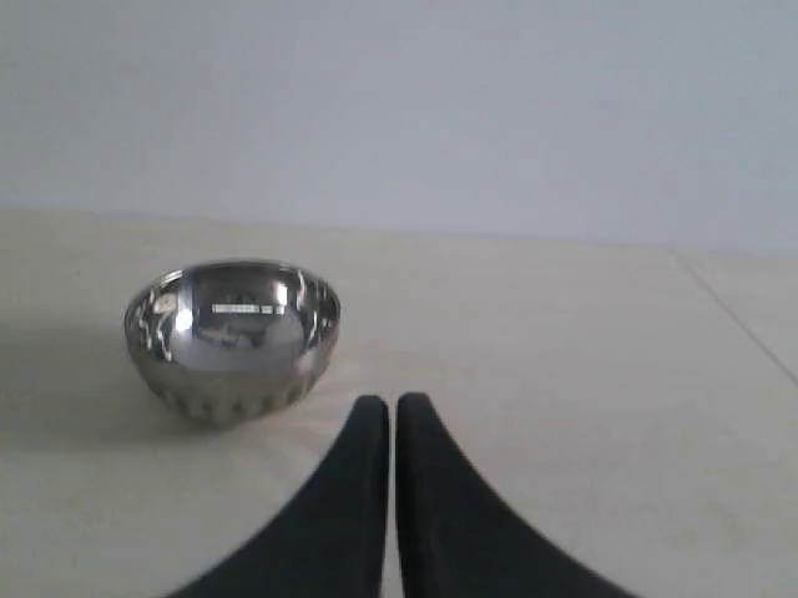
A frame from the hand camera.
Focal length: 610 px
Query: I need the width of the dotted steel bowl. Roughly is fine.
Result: Approx. 12 centimetres
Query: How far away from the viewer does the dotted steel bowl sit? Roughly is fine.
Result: Approx. 46 centimetres
